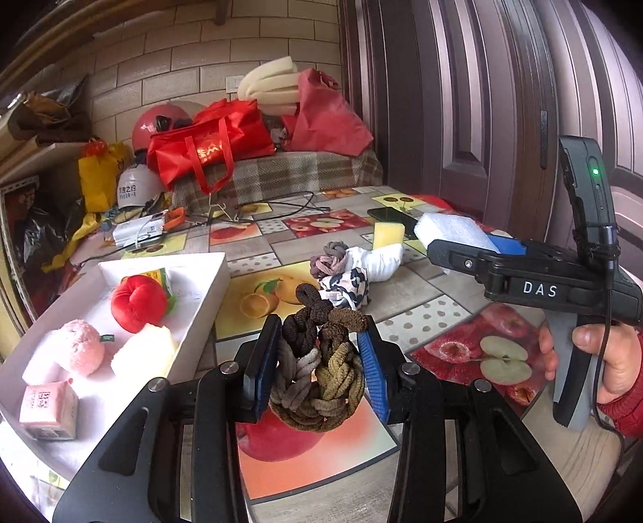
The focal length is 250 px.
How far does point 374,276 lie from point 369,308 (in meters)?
0.039

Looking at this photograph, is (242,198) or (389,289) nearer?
(389,289)

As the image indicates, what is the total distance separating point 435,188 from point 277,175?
62.5cm

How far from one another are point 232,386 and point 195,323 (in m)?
0.143

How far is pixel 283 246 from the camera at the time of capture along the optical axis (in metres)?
0.417

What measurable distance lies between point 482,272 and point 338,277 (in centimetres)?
15.1

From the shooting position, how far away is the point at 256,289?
0.304 meters

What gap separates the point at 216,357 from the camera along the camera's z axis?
20.5 cm

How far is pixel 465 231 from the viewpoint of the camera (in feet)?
0.607

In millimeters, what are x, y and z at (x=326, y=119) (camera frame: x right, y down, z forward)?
(29, -491, 736)

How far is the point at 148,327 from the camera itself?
0.182 metres

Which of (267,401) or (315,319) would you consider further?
(315,319)

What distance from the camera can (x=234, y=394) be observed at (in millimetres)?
70

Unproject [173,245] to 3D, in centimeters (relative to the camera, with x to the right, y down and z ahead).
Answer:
(-30.3, -4.1, 45.7)

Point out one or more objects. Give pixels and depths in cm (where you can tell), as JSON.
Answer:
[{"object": "pink plush", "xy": [80, 352]}, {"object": "white box", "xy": [209, 282]}, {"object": "leopard-print cloth", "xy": [348, 286], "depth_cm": 24.0}, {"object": "red plush", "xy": [139, 302], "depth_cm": 20.0}, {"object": "grey knot", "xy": [332, 260], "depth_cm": 26.9}, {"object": "white cloth", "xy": [378, 260], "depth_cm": 28.1}]

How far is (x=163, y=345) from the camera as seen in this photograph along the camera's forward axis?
0.548ft

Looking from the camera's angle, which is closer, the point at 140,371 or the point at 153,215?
the point at 140,371

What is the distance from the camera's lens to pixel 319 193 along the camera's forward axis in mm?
711
